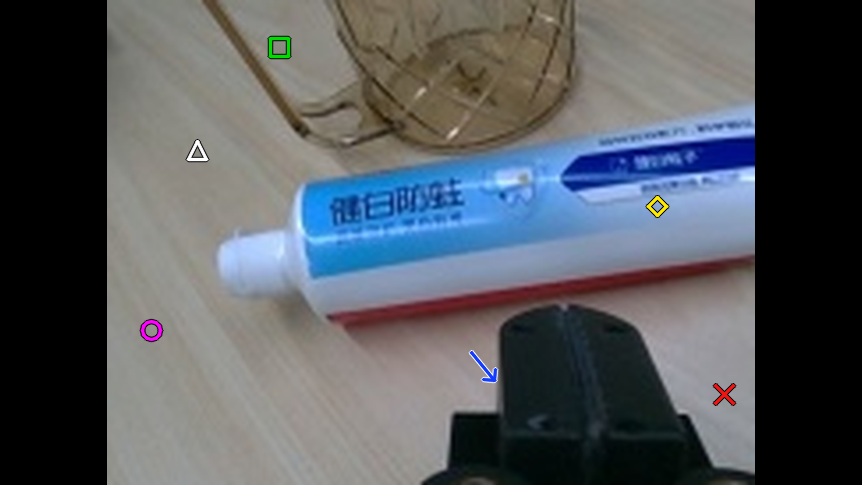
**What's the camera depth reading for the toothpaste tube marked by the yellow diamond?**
18.1 cm.

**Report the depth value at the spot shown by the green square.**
32.1 cm.

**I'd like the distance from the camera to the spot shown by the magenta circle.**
23.1 cm.

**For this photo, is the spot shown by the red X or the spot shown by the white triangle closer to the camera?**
The spot shown by the red X.

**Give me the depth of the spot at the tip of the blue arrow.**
18.9 cm.

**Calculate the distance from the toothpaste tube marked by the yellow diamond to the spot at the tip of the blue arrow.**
5.8 cm.

